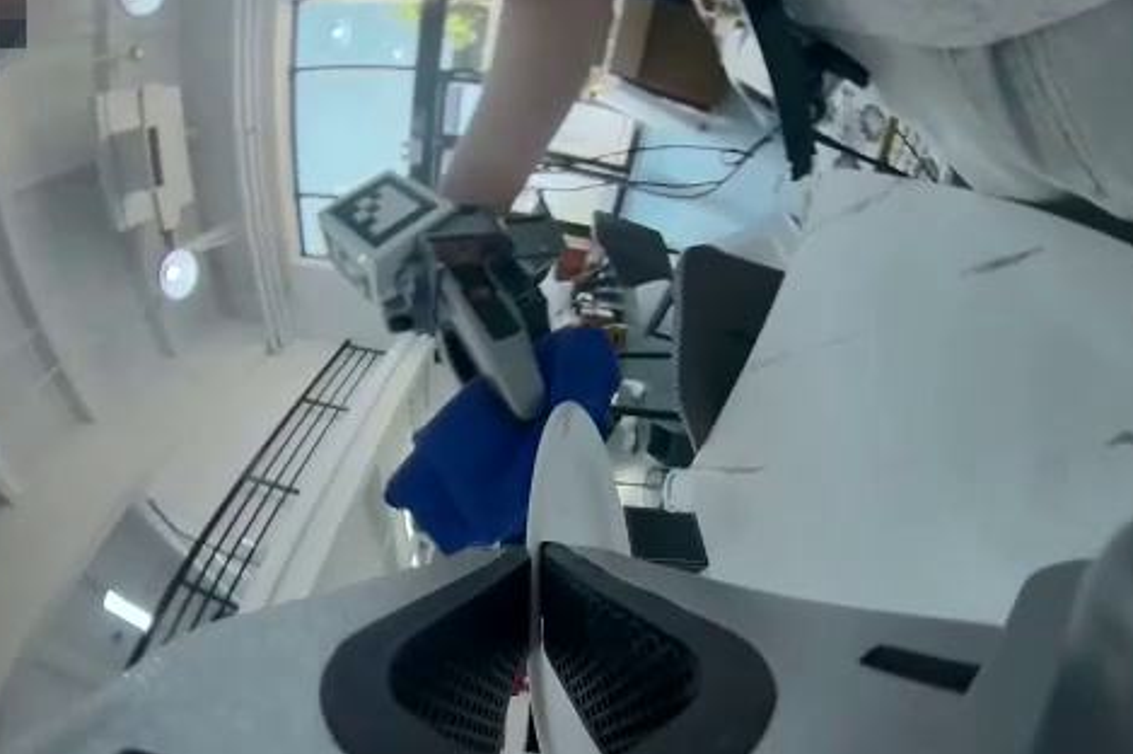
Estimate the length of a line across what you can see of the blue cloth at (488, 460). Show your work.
Real size ≈ 14.8 cm
Edges: (430, 535), (591, 330)
Size in pixels = √((591 − 430)² + (535 − 330)²) = 261 px
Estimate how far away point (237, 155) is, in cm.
334.6
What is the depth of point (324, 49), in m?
3.261
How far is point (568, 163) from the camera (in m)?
3.894
